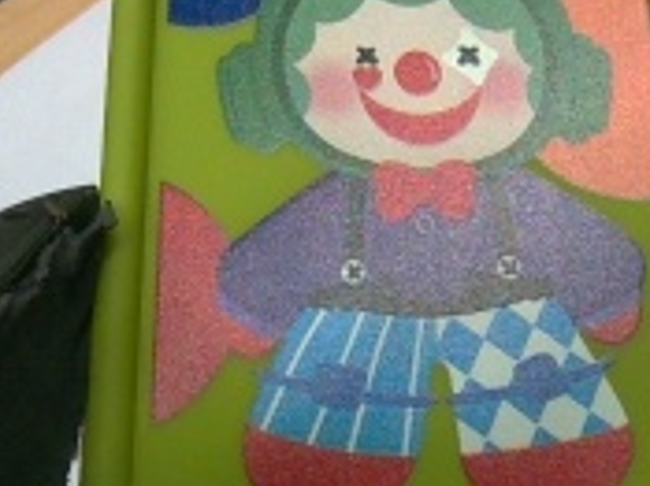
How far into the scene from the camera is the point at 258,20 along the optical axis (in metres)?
0.095

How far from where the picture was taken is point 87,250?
3.33 inches

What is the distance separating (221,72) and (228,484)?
0.150 ft

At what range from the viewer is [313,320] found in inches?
3.38

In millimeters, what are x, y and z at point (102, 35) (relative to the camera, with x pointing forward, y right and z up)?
(392, -109, 102)

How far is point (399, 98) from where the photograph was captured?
0.303 ft

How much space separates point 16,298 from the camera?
76 mm

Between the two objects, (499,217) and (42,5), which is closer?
(499,217)

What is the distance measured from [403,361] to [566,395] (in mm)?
17

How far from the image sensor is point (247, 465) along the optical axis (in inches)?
3.23

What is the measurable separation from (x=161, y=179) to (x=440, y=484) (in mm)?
44

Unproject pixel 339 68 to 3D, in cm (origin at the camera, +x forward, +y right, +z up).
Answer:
(9.3, 0.2, 2.0)

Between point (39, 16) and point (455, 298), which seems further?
point (39, 16)

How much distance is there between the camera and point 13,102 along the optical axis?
37.6cm

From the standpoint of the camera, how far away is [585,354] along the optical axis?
0.086m

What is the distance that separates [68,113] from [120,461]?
305mm

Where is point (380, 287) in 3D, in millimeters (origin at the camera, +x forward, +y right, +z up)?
(87, 6, -5)

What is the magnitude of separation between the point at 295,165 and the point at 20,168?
28.5cm

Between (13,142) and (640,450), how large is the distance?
328 millimetres

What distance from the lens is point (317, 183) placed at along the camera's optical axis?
0.295 feet

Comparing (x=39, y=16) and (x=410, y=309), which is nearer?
(x=410, y=309)
